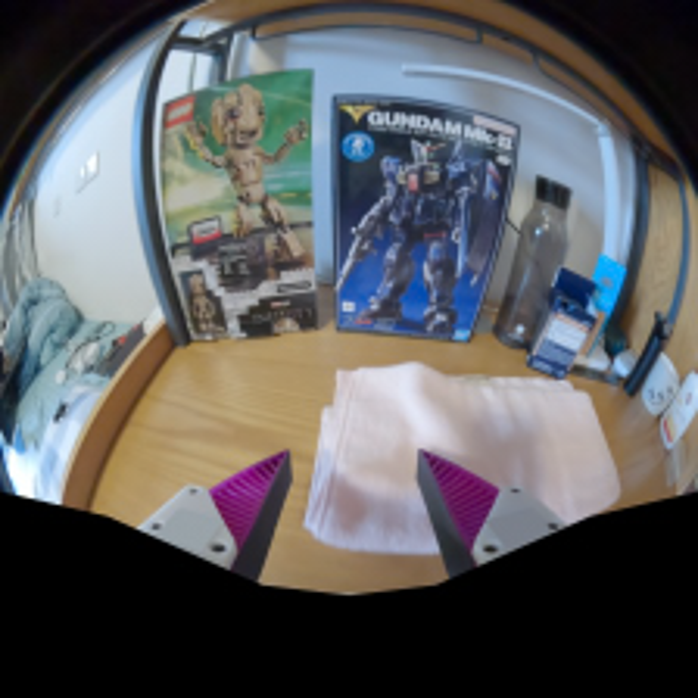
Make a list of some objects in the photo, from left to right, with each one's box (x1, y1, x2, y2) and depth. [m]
folded pink towel: [305, 361, 620, 555], 0.228 m
blue Gundam model box: [333, 97, 520, 343], 0.238 m
gray plastic water bottle: [492, 174, 570, 349], 0.269 m
small dark blue box: [527, 268, 595, 377], 0.264 m

